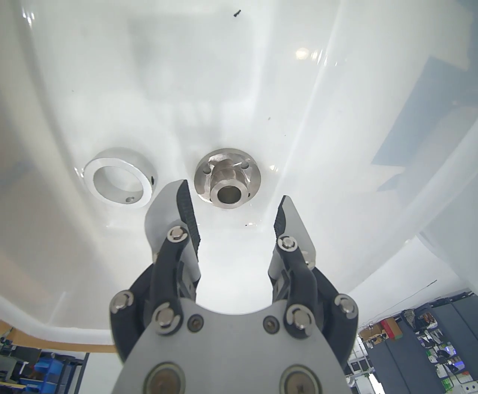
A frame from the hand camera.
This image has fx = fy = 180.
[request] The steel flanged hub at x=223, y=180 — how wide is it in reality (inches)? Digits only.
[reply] 2.2
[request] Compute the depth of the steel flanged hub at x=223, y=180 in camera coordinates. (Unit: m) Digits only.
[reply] 0.131
